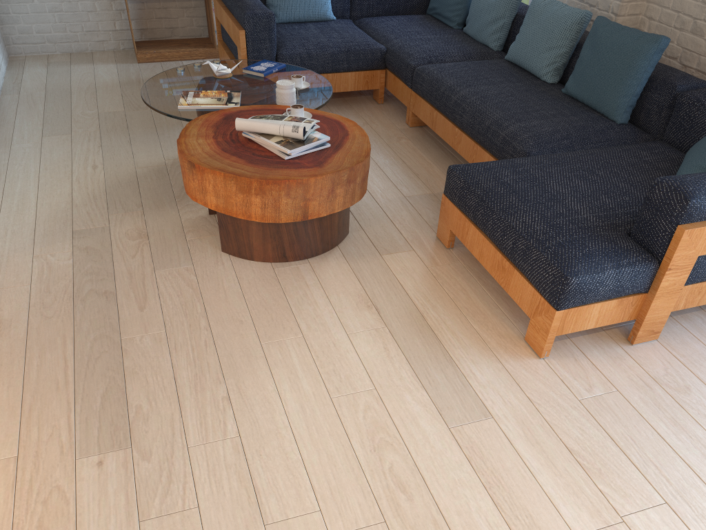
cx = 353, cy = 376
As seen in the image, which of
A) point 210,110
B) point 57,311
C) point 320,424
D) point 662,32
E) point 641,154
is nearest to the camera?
point 320,424

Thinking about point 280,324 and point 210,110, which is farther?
point 210,110

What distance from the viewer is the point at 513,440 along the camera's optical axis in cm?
209

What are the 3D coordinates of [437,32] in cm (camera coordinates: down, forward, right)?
(-253, 442, 62)

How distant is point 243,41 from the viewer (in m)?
3.91

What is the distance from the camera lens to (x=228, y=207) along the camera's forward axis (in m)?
2.65

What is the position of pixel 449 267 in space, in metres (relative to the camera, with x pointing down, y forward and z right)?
(-0.53, 2.88, 0.46)

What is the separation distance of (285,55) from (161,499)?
3355mm

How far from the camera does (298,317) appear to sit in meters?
2.56

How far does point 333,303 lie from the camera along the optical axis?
2.64m

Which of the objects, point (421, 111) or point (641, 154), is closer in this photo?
point (641, 154)

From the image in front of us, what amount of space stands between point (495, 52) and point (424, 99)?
28.3 inches

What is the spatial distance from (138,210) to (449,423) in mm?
2095

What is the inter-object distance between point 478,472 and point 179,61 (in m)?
4.70

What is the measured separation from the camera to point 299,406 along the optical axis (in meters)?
2.17

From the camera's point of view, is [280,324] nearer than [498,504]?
No

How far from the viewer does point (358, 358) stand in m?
2.38

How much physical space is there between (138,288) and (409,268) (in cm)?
124

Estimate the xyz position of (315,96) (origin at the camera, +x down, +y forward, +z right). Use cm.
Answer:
(-156, 336, -21)

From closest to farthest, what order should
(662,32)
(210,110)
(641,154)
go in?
1. (641,154)
2. (210,110)
3. (662,32)

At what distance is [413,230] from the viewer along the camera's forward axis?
313cm

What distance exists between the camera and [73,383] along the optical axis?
87.4 inches

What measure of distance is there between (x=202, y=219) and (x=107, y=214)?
501 mm
